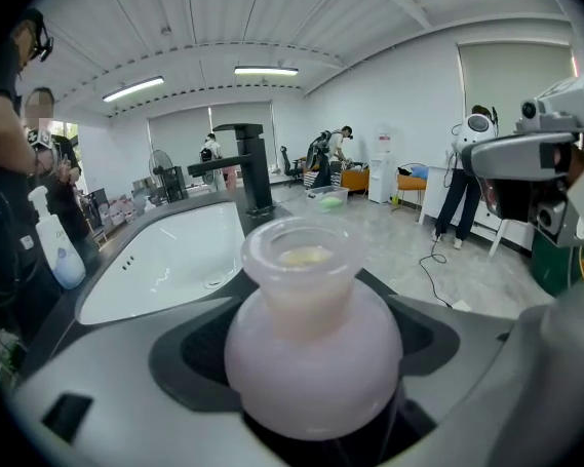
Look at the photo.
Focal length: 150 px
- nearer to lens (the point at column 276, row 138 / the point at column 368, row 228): point at column 368, row 228
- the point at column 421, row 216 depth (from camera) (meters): 1.62
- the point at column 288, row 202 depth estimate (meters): 3.03
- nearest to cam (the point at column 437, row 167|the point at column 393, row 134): point at column 437, row 167
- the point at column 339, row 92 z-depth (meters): 2.57
